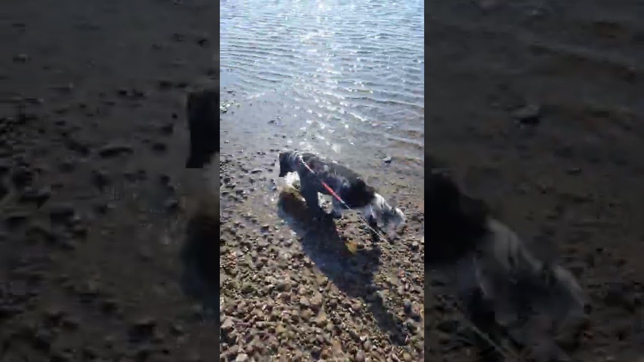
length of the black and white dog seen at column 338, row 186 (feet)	3
